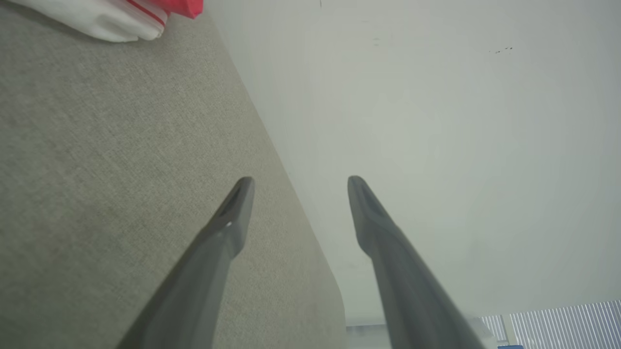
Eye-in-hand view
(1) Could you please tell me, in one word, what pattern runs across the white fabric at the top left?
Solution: Stripe
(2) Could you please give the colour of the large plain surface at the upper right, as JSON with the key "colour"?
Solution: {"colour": "white"}
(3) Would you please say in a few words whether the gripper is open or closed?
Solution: It is open.
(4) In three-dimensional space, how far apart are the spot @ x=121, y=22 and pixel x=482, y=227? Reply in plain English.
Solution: My estimate is 0.983 m.
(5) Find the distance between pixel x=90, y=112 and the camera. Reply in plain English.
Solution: Pixel x=90, y=112 sits about 0.147 m away.
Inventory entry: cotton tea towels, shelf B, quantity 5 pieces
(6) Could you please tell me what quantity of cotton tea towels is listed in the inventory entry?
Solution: 5 pieces
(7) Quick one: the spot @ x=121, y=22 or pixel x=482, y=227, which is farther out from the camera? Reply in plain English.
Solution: Pixel x=482, y=227 is the farther one.
